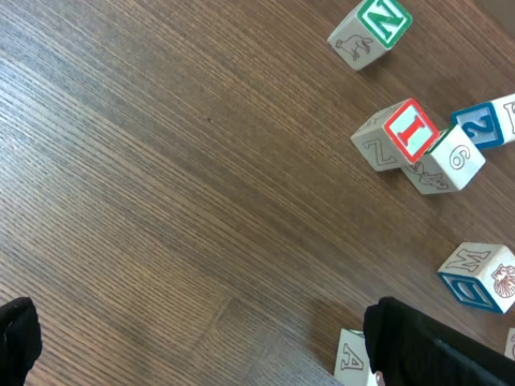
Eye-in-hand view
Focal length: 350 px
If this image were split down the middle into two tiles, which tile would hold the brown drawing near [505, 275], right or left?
right

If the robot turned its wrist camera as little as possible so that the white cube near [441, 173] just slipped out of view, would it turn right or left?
left

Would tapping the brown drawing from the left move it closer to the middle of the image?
no

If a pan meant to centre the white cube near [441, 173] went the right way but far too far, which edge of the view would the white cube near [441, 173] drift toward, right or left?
left

